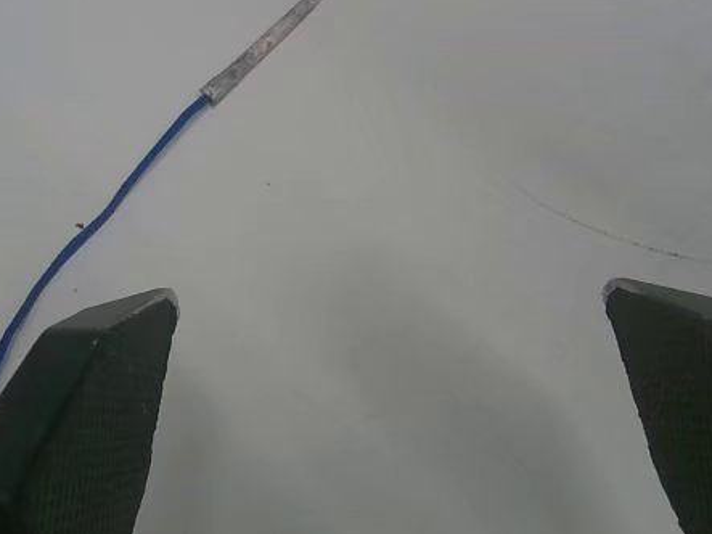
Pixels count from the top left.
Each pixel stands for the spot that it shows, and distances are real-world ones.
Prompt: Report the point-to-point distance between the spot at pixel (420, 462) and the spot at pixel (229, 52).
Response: 139 mm

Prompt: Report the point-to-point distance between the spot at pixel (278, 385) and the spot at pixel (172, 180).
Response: 71 mm

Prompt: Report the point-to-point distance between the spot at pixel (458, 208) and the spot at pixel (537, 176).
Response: 23 mm

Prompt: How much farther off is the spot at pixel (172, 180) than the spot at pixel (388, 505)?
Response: 49 mm

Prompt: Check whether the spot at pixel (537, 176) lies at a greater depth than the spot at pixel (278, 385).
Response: yes

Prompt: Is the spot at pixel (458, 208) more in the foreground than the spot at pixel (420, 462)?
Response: no

